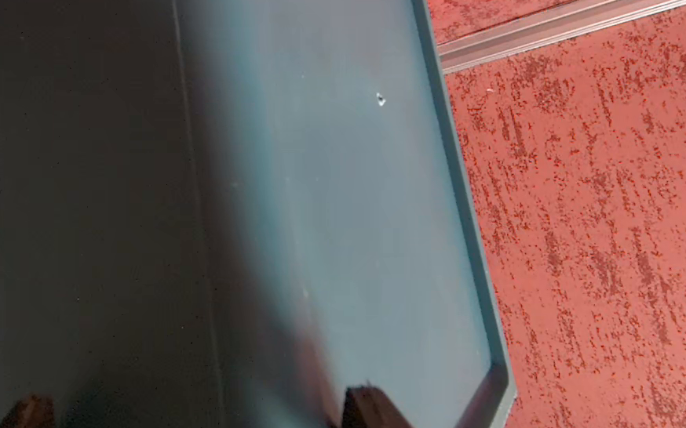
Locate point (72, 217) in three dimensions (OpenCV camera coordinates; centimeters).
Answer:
(-5.2, 0.1, 9.4)

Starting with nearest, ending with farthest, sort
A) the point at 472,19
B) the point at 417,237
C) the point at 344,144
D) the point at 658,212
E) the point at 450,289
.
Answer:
the point at 344,144
the point at 417,237
the point at 450,289
the point at 472,19
the point at 658,212

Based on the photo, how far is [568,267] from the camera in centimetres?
73.7

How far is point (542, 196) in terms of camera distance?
73.8 centimetres

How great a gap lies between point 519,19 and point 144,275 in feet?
2.283

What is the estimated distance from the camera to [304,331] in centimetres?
8.9

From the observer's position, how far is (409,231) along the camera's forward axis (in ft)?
0.573

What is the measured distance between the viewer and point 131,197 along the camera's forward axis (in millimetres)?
88

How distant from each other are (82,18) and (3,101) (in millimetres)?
30

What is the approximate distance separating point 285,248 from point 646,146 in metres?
0.701

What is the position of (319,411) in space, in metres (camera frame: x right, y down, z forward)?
(-0.005, 0.028, 0.091)

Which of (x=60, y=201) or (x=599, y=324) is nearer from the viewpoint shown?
(x=60, y=201)

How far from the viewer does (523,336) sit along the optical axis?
0.761 meters

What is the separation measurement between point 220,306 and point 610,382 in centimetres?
73.6

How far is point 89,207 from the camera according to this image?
0.302 feet

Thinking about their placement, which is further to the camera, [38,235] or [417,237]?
[417,237]

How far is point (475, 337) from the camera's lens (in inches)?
8.79

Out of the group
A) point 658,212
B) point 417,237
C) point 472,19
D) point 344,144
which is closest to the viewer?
point 344,144

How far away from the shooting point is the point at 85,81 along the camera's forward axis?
0.092 metres

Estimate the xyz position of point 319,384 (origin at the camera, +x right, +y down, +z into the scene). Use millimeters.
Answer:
(-5, 25, 92)

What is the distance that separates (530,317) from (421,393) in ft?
2.076

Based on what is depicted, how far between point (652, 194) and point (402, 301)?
631 mm

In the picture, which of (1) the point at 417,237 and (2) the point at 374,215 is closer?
(2) the point at 374,215
